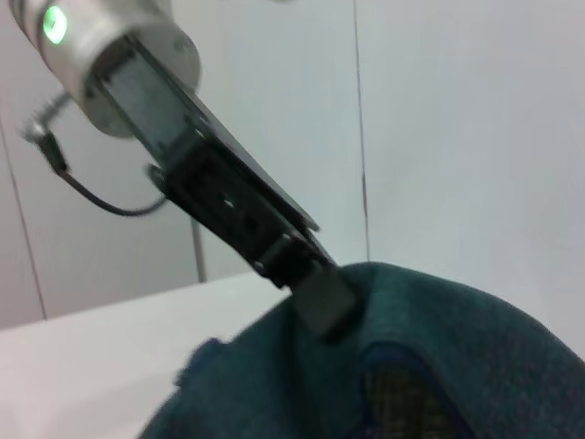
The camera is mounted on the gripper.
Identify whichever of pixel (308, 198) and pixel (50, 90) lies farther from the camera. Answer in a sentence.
I think pixel (50, 90).
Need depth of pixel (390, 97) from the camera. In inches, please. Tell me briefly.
23.4 inches from the camera.
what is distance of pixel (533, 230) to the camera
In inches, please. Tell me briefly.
Depth: 18.4 inches.
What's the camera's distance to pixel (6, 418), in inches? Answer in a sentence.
The camera is 24.3 inches from pixel (6, 418).
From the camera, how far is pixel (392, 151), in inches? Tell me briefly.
24.2 inches, roughly.
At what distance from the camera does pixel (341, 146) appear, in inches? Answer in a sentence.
I'd say 27.9 inches.
